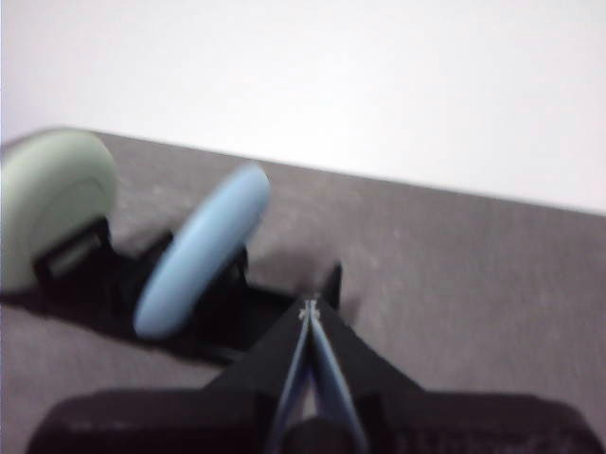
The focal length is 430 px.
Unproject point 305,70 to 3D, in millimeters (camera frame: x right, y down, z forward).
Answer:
(-10, -285, 784)

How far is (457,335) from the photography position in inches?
18.74

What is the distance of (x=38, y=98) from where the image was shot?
99.8 cm

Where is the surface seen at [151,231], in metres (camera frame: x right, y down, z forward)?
(-0.237, 0.008, 0.639)

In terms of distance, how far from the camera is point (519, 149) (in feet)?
2.41

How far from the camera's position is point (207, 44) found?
817mm

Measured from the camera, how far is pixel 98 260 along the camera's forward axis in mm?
539

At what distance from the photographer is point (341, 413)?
85mm

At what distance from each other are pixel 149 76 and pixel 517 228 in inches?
29.92

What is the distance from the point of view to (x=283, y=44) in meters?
0.77

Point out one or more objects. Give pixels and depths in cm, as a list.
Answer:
- blue plate (199, 251): 34.0 cm

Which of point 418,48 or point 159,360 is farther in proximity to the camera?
point 418,48

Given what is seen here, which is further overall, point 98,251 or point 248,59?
point 248,59

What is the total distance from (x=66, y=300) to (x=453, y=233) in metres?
0.53

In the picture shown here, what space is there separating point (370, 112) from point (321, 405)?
725 mm

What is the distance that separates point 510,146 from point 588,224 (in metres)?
0.18

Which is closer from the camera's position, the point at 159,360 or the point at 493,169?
the point at 159,360

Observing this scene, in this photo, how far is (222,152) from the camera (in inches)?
35.44
